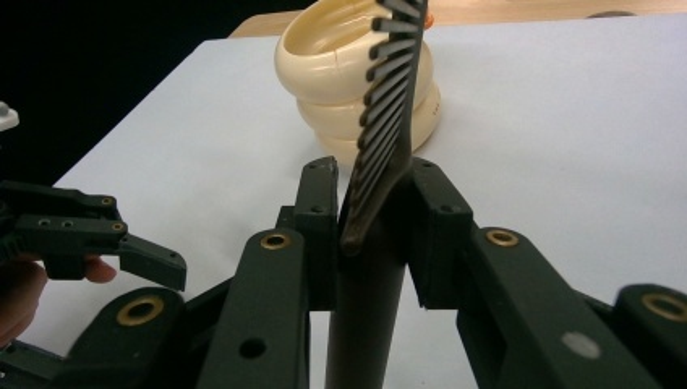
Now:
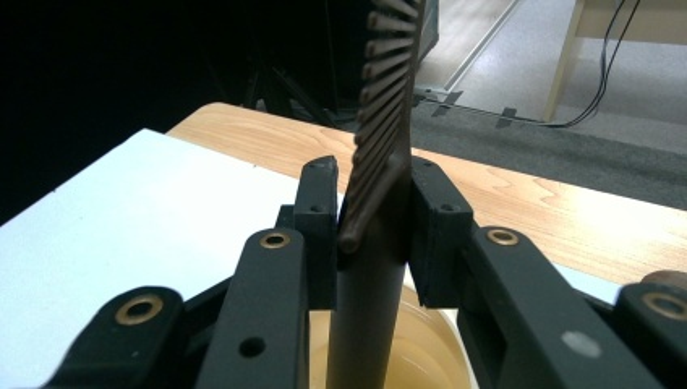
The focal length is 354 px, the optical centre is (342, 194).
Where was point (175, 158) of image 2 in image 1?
[232, 48]
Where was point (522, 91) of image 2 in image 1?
out of view
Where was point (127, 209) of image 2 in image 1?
[206, 83]
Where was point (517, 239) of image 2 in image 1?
on the gripper
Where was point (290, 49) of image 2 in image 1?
out of view
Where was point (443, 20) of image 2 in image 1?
out of view
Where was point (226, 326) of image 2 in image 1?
on the gripper
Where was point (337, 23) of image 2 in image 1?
out of view
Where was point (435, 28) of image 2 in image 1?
out of view
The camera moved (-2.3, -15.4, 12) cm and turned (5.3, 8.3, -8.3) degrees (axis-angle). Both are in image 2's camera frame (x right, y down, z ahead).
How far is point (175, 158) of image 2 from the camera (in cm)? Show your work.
Match in image 1: (232, 48)
Lens distortion: small
Corrected for the turn = (232, 48) rotated by (-5.3, -8.3, 8.3) degrees = (199, 60)
Parallax in y = 60 - 158 = -98 px
Pixels from centre = 60 - 194 = -134 px
Depth = (focal length * move down - pixels from centre * move ahead) / parallax = (354 * (-15.4) - (-134) * 12) / (-98) = (-5451.6 - (-1608)) / (-98) = -3843.6 / (-98) = 39.2 cm
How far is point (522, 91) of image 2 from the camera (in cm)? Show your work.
Match in image 1: out of view, so can't triangulate
Depth by eye ≈ 150.5 cm
